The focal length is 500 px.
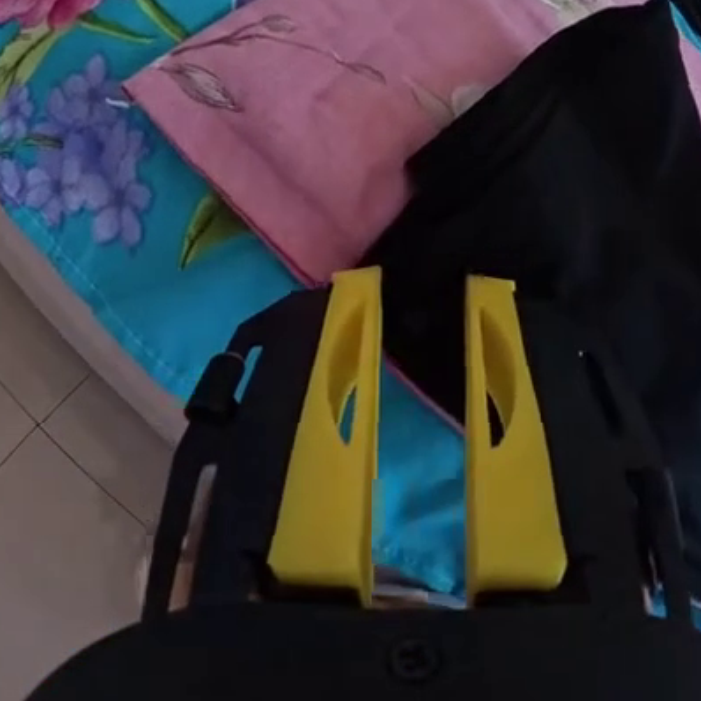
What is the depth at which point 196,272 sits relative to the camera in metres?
0.198

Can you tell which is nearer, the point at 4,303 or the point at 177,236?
the point at 177,236

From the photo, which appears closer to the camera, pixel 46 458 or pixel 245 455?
pixel 245 455

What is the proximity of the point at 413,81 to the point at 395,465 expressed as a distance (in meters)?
0.173

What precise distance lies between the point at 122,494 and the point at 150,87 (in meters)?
0.616

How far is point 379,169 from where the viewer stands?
18.7 cm

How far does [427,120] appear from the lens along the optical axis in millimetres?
201

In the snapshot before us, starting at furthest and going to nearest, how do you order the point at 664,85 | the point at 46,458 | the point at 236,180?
the point at 46,458, the point at 664,85, the point at 236,180

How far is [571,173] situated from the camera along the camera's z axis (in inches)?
7.63

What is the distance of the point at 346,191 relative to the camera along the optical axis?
18.2 centimetres

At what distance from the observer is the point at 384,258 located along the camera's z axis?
0.575 ft

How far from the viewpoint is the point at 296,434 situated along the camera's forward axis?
0.084 meters

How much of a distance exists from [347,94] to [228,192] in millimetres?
67

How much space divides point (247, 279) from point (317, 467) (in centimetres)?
13.1

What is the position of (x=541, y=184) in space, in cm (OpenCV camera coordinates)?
(7.7, -6.7, 18.4)

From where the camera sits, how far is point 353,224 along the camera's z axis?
181mm

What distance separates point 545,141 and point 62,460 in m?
0.686

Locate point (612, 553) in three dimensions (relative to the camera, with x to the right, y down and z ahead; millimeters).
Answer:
(36, 30, 62)

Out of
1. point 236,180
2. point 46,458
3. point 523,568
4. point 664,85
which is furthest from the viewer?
point 46,458

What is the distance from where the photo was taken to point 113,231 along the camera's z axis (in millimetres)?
196

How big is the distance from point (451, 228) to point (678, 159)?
157 mm

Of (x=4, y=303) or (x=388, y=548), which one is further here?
(x=4, y=303)

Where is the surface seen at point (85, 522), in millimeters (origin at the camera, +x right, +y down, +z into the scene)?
(-359, 236, 614)
